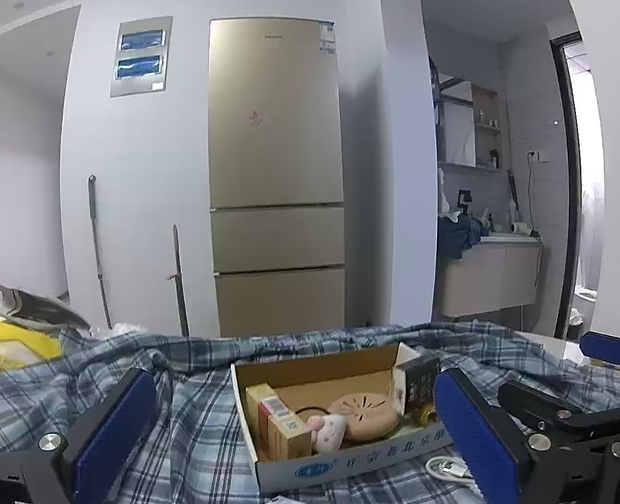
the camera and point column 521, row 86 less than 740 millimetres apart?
No
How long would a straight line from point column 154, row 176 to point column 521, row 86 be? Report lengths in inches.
97 inches
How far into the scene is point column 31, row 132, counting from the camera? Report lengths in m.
2.31 metres
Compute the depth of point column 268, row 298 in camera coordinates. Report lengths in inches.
51 inches
